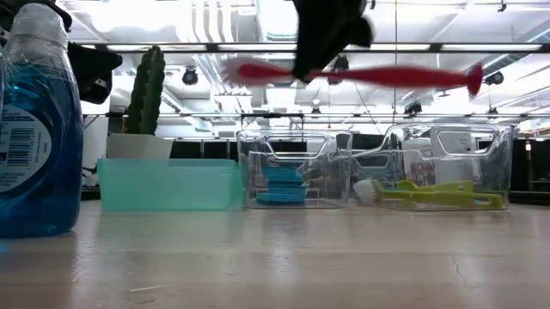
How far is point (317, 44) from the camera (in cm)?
27.7
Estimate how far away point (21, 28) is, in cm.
34.0
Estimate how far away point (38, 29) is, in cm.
35.4
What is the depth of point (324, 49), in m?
0.281
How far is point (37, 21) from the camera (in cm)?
34.9
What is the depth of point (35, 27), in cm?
35.0
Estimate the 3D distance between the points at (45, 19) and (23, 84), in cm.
8.8
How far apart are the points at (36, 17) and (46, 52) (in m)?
0.063
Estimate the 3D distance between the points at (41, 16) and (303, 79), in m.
0.342
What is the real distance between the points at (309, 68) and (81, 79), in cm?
29.8
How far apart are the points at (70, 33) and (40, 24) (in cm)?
5.1
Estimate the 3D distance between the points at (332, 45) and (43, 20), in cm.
36.4
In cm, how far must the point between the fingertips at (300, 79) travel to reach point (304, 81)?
0.5
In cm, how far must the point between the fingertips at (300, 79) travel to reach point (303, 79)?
0.8
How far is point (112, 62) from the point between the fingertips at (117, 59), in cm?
0.8
